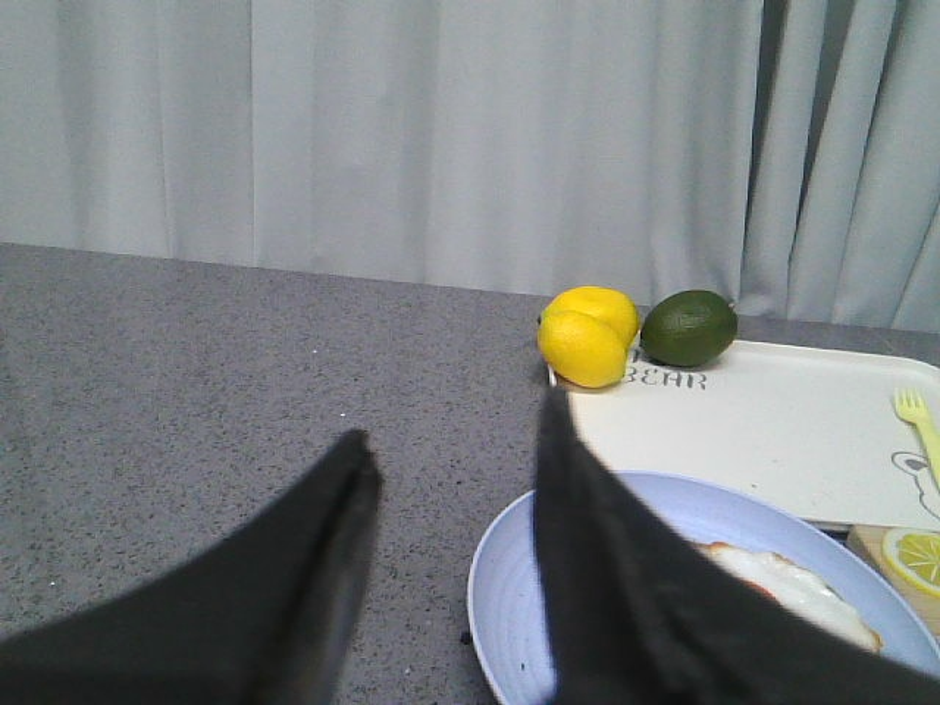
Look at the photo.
The lemon at column 582, row 348 is placed, relative to the tray at column 795, row 426, to the left in this shot.
The position of the lemon at column 582, row 348, relative to the plate at column 707, row 513 in the camera's left/right, up/down and forward/back directions, is 5 cm to the left, 9 cm up and 14 cm forward.
